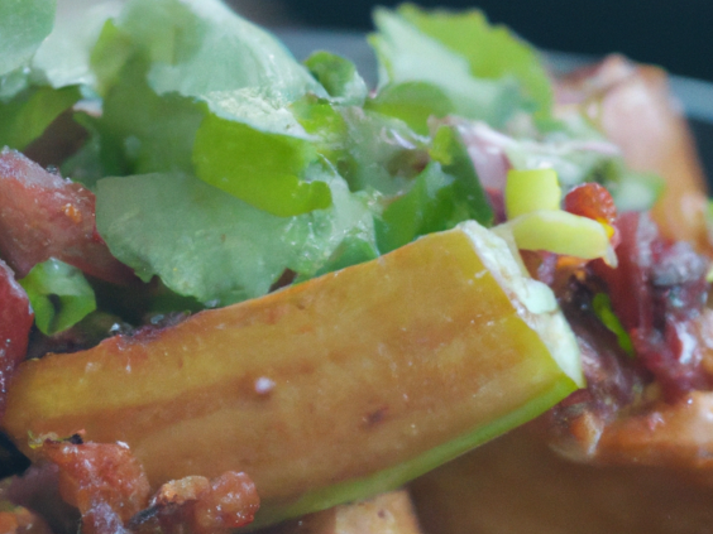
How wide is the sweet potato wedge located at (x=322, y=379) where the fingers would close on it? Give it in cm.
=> 1.9
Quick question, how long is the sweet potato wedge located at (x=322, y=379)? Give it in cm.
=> 5.0
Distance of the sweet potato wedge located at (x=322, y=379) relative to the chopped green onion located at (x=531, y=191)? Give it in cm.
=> 2.9
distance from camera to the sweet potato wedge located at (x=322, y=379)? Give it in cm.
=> 13.7
